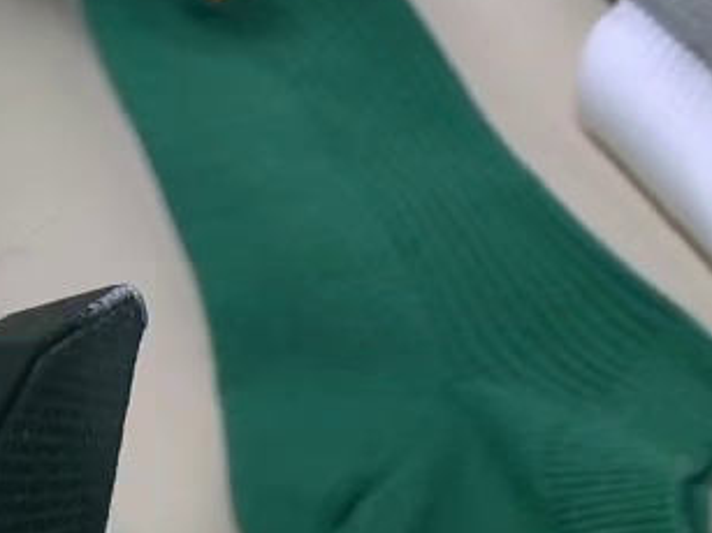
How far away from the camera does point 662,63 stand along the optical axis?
0.204 metres

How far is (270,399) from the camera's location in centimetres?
17.1

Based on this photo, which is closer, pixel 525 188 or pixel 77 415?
pixel 77 415

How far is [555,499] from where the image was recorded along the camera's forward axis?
159mm

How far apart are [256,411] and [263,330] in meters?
0.017

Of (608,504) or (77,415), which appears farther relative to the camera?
(608,504)

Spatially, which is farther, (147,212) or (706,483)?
(147,212)

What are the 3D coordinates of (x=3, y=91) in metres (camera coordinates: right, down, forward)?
(-0.087, -0.043, 0.223)

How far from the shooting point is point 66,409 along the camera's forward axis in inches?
3.16

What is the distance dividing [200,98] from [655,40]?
0.108m

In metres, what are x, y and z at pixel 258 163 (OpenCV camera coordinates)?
(-0.022, -0.023, 0.202)

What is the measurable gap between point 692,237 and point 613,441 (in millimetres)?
53

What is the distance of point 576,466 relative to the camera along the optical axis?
0.162m

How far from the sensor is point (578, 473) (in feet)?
0.529

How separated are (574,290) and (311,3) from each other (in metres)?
0.104

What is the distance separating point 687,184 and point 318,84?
0.088 m

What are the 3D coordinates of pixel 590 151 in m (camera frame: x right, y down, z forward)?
(0.054, -0.027, 0.208)

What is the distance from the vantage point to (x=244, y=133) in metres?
0.207

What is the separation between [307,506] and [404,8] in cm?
12.9

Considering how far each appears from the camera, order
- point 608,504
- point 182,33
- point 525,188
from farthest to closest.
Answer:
point 182,33 → point 525,188 → point 608,504

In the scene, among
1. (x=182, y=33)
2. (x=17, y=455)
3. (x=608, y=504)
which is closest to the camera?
(x=17, y=455)

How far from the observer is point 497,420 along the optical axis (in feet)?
0.547

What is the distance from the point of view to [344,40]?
22.2 cm
